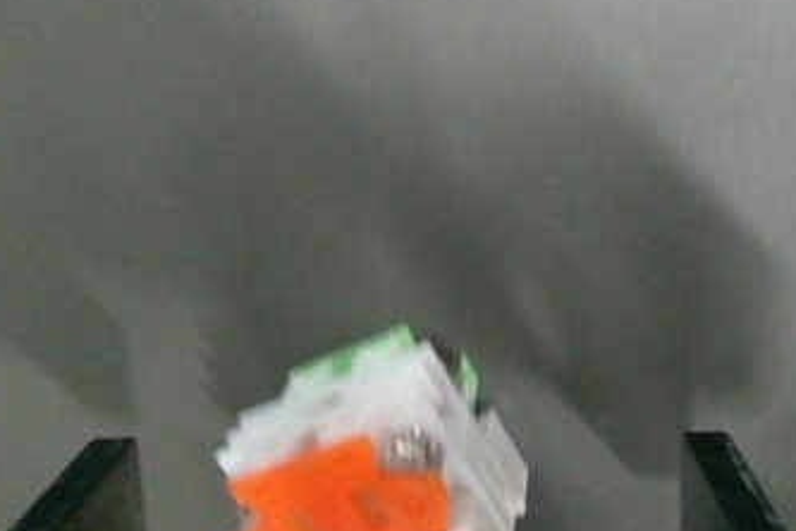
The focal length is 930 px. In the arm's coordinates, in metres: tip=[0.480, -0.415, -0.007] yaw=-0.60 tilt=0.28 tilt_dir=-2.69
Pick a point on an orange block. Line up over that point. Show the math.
Orange block: at (381, 522)
Spot straight below the gripper: (415, 497)
Gap right in the image ≈ 0.002 m
Gap up in the image ≈ 0.021 m (measured parallel to the ground, though from here the point appears below the landing spot)
Image right, in the arm's axes = (cos(yaw), sin(yaw)) = (cos(-0.60), sin(-0.60)) = (0.825, -0.565)
Image up, in the arm's axes = (-sin(yaw), cos(yaw)) = (0.565, 0.825)
Move = gap right × image right + gap up × image up = 0.002 × (0.825, -0.565) + 0.021 × (0.565, 0.825) = (0.014, 0.016) m
Target = tip + move = (0.480, -0.415) + (0.014, 0.016) = (0.494, -0.399) m
Length of the move = √(0.014² + 0.016²) = 0.021 m
Lined up before the move (within 0.02 m)? 0.021 ≥ 0.02, so no
